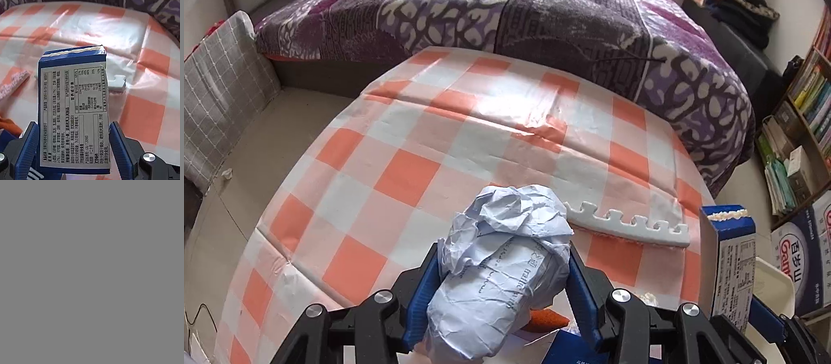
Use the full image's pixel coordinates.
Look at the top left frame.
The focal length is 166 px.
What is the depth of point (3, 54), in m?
0.34
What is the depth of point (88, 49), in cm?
12.8
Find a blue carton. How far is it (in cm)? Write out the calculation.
Location: (73, 113)
Edges: (38, 110), (108, 110)
Span in the image = 108 - 38 = 70 px
Actual span ≈ 5.1 cm
Depth = focal length · actual span / span in the image = 166 · 5.1 / 70 = 12.1 cm
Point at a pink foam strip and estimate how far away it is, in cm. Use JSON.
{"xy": [0, 97], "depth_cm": 25.1}
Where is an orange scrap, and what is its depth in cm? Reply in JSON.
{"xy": [3, 121], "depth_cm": 22.9}
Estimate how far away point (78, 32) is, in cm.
31.2
